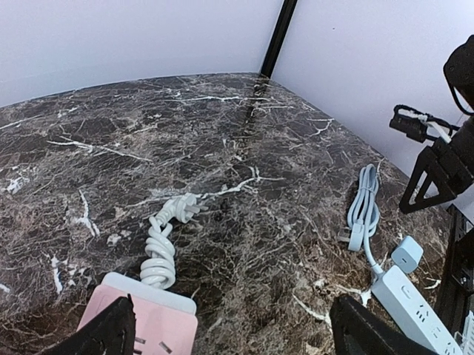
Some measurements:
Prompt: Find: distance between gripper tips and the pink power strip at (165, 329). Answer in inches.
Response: About 1.8in

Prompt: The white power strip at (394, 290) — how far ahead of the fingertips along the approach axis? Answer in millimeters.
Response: About 99mm

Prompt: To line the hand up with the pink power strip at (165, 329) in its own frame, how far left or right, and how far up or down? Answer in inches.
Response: Left 1.4in, then down 1.1in

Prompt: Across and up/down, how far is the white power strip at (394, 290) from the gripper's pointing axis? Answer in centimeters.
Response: Right 18.7cm, then down 12.7cm

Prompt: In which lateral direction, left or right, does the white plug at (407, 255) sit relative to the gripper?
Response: Right

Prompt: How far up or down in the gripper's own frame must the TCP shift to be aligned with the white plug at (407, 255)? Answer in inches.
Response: Down 5.0in

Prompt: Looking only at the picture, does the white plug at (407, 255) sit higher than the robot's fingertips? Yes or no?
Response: Yes

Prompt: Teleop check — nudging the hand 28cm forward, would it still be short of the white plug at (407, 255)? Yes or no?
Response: No

